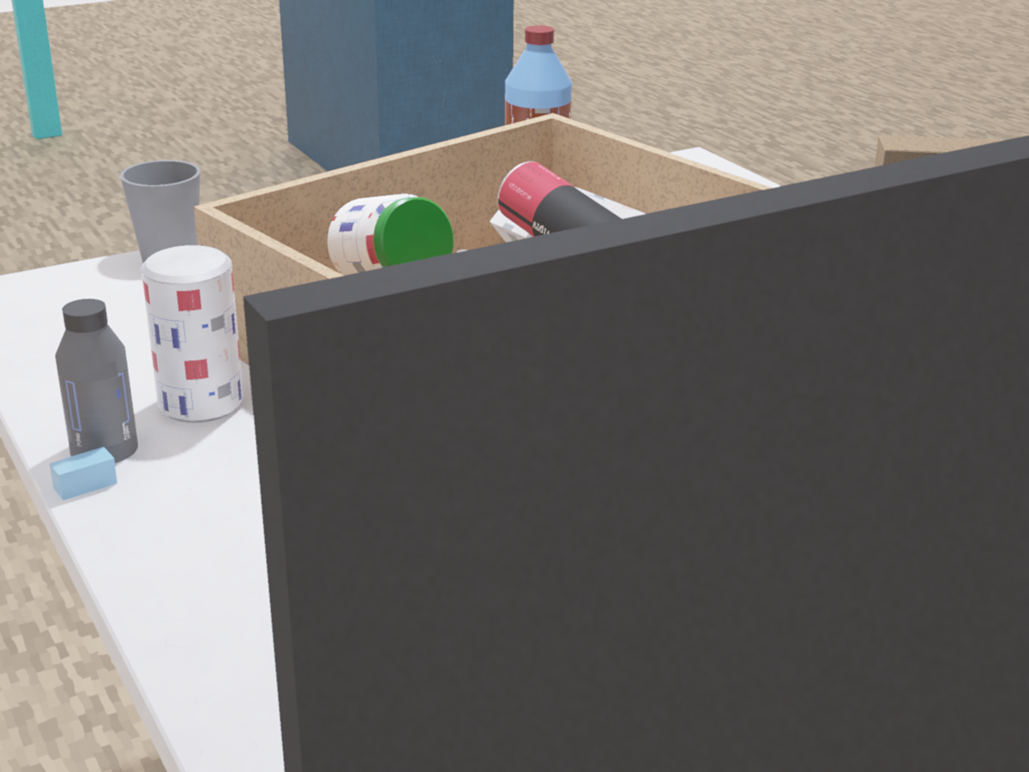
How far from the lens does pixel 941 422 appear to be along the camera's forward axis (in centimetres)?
59.6

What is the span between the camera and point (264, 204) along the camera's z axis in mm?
1201

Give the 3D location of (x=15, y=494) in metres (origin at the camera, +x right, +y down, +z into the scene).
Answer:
(-0.796, 0.173, 2.278)

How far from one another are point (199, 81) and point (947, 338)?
4.066 metres

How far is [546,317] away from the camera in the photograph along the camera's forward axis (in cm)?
46.9

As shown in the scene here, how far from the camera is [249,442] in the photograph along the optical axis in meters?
1.069

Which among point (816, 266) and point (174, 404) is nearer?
point (816, 266)

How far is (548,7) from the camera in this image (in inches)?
207.66

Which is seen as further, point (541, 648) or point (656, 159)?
point (656, 159)

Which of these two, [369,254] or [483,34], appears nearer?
[369,254]

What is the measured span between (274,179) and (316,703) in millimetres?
3213

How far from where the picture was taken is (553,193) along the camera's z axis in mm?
1162

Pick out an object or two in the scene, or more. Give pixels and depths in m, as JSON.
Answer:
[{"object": "can", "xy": [193, 333], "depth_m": 1.056}, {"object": "bottle", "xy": [94, 382], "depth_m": 1.006}]

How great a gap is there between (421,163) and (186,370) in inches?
13.38

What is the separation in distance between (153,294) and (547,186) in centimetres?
33.0

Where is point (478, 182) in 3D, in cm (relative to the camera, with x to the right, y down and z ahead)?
(-3.5, -19.3, 135.5)

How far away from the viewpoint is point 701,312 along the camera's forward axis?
1.648ft

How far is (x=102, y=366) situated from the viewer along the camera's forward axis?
1.004 meters
